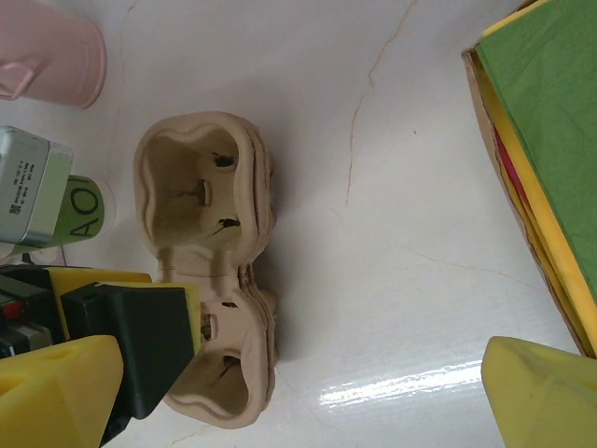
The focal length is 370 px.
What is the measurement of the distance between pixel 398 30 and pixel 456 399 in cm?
23.7

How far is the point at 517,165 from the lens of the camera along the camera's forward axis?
165 mm

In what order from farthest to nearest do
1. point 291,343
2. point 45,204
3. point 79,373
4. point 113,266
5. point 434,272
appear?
point 113,266 → point 291,343 → point 434,272 → point 45,204 → point 79,373

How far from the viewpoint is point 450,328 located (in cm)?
22.9

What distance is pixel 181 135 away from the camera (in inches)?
9.45

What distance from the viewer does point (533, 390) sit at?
76 millimetres

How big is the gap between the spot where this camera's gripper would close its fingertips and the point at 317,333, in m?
0.190

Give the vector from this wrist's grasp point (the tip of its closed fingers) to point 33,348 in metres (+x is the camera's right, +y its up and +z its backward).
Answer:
(-0.091, -0.009, -0.029)

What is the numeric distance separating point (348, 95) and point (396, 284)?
0.131 meters

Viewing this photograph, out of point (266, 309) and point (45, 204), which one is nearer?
point (45, 204)

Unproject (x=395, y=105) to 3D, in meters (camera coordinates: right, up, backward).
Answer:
(0.064, 0.076, -0.234)

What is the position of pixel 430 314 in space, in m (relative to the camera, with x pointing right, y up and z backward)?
(0.086, -0.058, -0.235)

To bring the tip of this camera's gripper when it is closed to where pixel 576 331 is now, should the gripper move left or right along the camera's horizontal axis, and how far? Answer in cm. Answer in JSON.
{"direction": "right", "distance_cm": 12.1}

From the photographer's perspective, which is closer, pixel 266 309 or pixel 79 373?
pixel 79 373

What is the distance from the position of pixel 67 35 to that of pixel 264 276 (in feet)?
0.957

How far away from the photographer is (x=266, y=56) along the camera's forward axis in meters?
0.278

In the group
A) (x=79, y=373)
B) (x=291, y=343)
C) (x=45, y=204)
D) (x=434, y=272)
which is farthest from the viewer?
(x=291, y=343)

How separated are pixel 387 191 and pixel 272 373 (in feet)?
0.464

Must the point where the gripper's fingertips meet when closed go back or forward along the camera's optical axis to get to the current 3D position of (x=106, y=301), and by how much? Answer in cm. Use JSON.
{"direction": "forward", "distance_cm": 5.5}

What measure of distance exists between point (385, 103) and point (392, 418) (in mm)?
215

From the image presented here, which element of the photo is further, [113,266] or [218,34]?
[113,266]

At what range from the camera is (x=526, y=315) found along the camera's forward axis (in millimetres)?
208

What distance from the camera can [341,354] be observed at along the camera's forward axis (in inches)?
10.56

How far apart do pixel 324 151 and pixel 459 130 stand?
3.51 inches

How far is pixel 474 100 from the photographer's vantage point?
16.9 centimetres

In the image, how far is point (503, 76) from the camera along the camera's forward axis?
0.154 meters

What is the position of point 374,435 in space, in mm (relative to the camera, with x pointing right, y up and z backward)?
(56, -152, -261)
